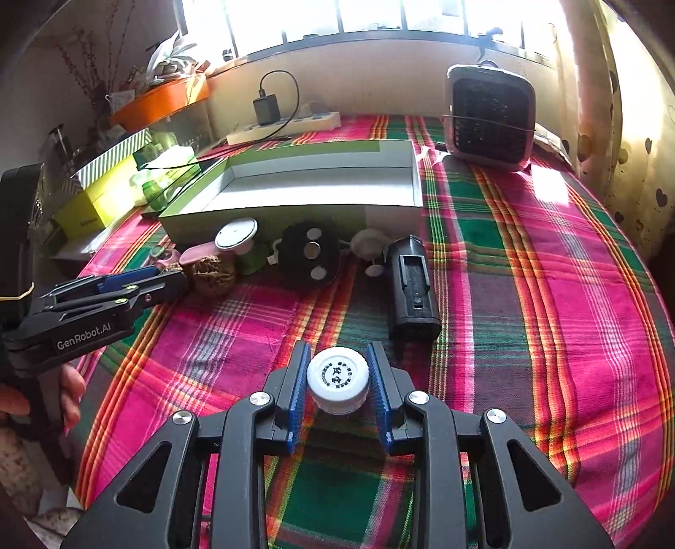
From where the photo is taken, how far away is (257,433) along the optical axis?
0.064m

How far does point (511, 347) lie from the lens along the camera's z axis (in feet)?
0.385

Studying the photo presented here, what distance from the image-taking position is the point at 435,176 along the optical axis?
0.255m

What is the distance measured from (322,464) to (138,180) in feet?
1.574

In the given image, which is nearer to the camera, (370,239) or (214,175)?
(370,239)

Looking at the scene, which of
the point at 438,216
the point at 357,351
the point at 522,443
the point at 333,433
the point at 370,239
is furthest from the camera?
the point at 438,216

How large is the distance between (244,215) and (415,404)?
0.174m

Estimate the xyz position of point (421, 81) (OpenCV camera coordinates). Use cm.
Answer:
(18.6, -43.5, 41.3)

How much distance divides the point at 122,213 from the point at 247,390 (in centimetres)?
48.9

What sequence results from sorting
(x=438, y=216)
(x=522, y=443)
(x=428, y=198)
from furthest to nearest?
(x=428, y=198) > (x=438, y=216) > (x=522, y=443)

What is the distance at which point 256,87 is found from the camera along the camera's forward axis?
0.489m

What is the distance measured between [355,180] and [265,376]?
0.698ft

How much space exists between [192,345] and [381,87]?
1.947 feet

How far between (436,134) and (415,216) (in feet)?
1.061

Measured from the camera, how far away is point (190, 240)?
0.224 meters

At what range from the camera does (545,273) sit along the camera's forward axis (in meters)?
0.146

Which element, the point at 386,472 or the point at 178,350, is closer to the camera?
the point at 386,472

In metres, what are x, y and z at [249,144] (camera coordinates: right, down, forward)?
(-0.181, -0.291, 0.467)

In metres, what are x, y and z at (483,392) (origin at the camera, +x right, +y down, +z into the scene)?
(0.073, 0.054, 0.105)

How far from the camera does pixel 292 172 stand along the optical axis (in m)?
0.296

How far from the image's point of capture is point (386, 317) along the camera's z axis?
0.145 meters

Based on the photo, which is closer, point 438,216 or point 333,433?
point 333,433

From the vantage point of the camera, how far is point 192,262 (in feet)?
0.570
